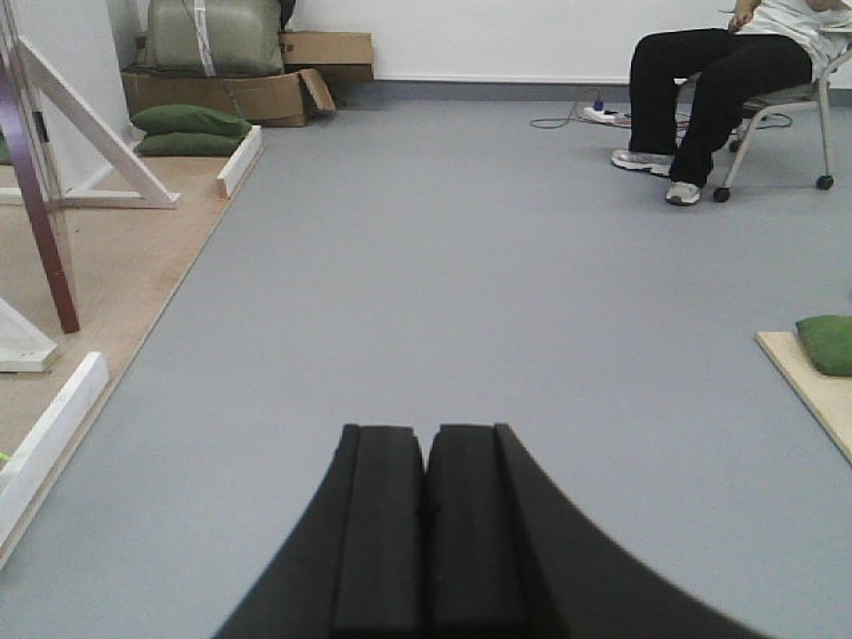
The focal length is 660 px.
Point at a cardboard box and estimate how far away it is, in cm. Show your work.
Position in the image: (338, 53)
Edge pixels: (325, 78), (326, 32)
Span in pixels = √((326 - 325)² + (78 - 32)²) = 46 px
Real span ≈ 22.8 cm
Distance = focal length · real span / span in pixels = 660 · 22.8 / 46 = 327.1 cm
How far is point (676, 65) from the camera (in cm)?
267.8
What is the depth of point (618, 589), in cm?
8.9
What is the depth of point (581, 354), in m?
1.692
